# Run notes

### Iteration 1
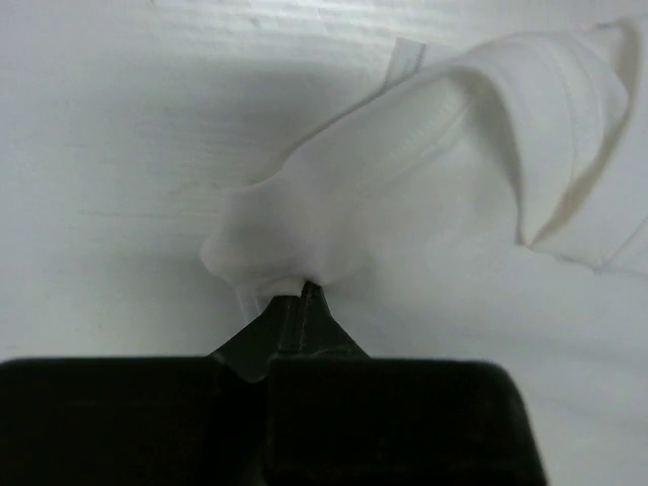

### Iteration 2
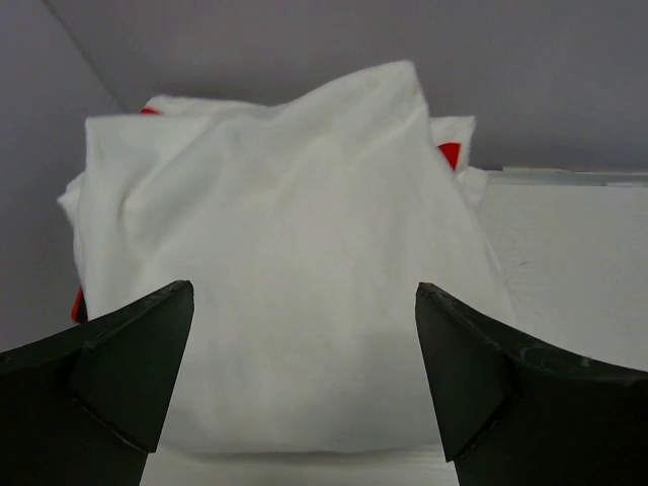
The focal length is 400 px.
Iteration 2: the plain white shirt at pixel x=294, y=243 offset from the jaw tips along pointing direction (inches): 2.5
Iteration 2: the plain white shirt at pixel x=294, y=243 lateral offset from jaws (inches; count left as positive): 0.3
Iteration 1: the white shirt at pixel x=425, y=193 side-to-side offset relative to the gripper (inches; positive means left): -1.6
